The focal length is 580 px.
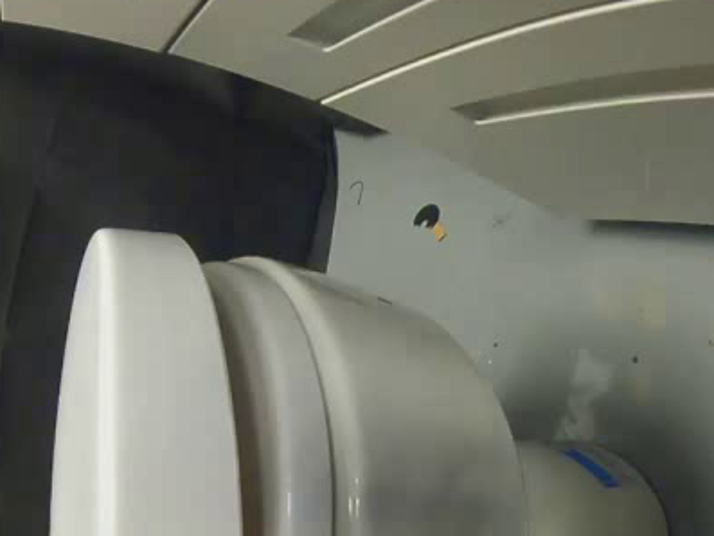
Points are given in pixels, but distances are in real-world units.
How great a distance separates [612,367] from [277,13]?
0.557 meters

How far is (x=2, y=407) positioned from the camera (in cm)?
94.4

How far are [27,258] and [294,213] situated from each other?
0.601 meters

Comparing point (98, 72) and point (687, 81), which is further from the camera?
point (98, 72)

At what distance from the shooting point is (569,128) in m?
0.423

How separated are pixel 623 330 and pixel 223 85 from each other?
1.033 m

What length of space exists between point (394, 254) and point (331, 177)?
0.451 m

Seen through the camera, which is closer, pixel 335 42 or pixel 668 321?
pixel 335 42

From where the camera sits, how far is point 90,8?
33.4 centimetres

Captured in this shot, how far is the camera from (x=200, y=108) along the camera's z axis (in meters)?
1.235

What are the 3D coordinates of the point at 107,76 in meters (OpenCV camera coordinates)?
(-0.508, -0.510, 1.117)

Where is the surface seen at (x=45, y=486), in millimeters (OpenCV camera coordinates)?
(-630, 483, 968)

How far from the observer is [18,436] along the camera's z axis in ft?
3.128

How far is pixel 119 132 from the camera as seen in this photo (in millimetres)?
1125

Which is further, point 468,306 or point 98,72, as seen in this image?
point 98,72

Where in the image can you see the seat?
(274, 446)

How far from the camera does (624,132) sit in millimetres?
391

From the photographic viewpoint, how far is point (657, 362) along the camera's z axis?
0.592 metres
